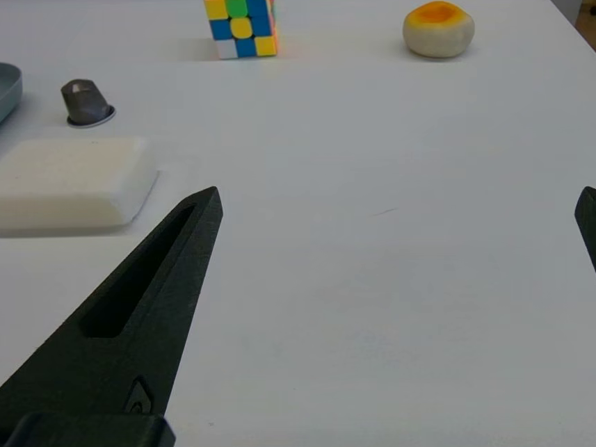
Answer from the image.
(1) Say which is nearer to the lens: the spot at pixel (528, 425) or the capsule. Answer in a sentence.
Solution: It's the spot at pixel (528, 425).
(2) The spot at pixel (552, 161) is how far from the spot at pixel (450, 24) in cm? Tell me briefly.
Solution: roughly 17.5 centimetres
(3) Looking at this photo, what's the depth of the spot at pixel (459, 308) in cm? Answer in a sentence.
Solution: The camera is 26.0 centimetres from the spot at pixel (459, 308).
